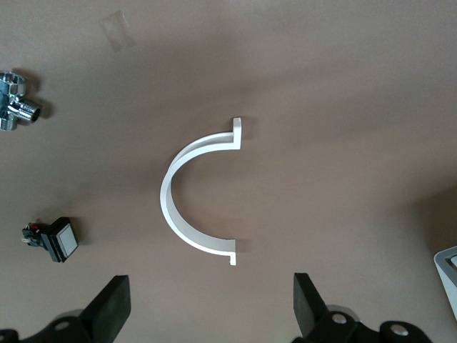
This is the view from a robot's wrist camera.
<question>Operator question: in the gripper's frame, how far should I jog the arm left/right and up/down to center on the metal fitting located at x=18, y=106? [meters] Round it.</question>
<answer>left: 0.20 meters, up: 0.12 meters</answer>
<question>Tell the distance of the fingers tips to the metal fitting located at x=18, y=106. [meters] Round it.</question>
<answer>0.26 meters</answer>
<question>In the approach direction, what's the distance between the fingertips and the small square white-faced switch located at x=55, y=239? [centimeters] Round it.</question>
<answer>17 centimeters</answer>
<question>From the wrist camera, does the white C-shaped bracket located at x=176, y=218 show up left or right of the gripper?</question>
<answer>left</answer>
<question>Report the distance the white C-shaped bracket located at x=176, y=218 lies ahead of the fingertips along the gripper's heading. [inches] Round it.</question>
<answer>7 inches</answer>
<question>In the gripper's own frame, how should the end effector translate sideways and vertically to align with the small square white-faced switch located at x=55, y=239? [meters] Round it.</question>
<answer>left: 0.21 meters, down: 0.03 meters</answer>
